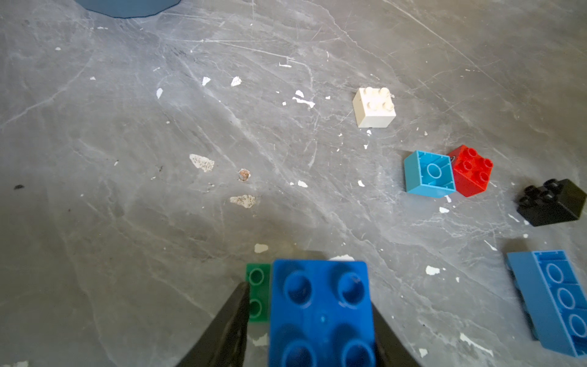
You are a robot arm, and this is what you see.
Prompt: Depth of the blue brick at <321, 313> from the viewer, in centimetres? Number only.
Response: 6.3

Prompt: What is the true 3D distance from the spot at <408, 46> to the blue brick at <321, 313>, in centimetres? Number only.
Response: 32.0

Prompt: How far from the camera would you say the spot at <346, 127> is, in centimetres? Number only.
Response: 20.8

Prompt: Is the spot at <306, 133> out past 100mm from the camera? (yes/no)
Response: yes

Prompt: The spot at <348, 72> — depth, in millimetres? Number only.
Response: 236

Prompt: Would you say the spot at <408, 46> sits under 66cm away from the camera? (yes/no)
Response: yes

